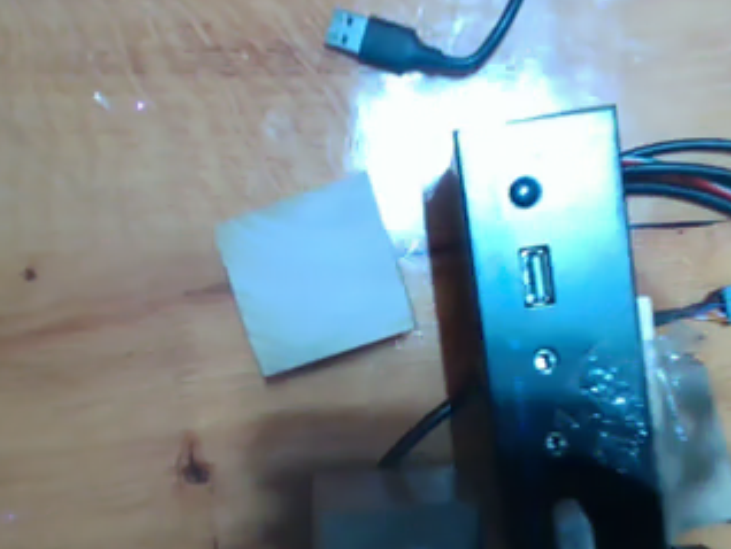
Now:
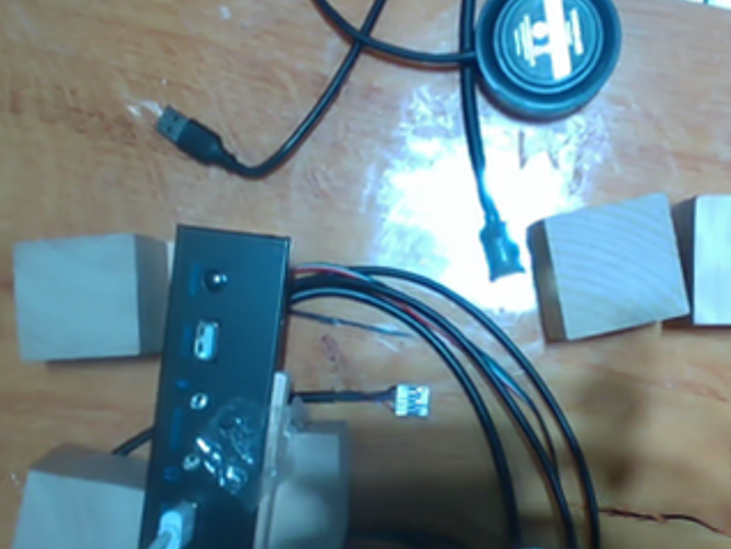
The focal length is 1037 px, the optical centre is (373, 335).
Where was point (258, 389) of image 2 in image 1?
[621, 324]
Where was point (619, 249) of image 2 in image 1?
out of view
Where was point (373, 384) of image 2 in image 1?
[687, 296]
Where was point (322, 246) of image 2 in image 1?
hidden
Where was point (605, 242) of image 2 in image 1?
out of view
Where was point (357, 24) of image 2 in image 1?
out of view
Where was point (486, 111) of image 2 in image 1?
out of view
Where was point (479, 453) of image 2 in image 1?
out of view
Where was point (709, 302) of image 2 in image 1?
out of view
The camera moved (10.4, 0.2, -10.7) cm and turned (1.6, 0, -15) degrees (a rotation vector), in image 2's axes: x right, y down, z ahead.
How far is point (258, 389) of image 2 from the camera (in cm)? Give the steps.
Same point in image 1: (621, 324)
Lens distortion: small
With the camera's turn undone = (621, 324) rotated by (-1.6, 0, 15) degrees = (612, 417)
Shift in x = 612 − 258 = 354 px
Pixels from centre = 612 − 373 = 239 px
Depth = (focal length × move right − pixels from centre × move ahead) ÷ shift = (1037 × 10.4 − 239 × (-10.7)) ÷ 354 = (10784.8 − (-2557.3)) ÷ 354 = 13342.1 ÷ 354 = 37.7 cm
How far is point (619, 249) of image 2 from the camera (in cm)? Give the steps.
Same point in image 1: out of view, so can't triangulate
Depth by eye ≈ 40.1 cm
